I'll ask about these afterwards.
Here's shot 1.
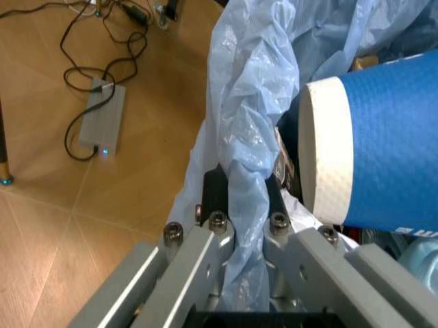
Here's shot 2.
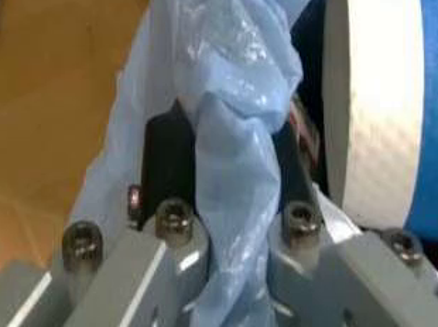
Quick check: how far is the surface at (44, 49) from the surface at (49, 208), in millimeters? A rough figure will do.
~268 millimetres
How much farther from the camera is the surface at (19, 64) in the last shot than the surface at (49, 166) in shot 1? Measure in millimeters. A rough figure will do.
125 millimetres
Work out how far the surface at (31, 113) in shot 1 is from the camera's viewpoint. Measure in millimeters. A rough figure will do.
~846 millimetres
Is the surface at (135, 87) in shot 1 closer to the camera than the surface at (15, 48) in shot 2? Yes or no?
No
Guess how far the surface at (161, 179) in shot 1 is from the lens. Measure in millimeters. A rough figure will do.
~973 millimetres
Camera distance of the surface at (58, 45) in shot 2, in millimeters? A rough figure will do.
~985 millimetres
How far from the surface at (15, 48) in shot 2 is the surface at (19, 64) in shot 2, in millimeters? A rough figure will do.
~28 millimetres
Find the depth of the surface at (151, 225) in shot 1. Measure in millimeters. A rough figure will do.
~883 millimetres
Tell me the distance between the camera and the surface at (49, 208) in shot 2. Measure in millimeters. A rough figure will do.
~885 millimetres
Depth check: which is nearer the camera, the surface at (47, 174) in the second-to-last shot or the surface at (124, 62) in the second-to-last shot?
The surface at (47, 174) in the second-to-last shot
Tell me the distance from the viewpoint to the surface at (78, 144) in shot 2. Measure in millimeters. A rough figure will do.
~946 millimetres
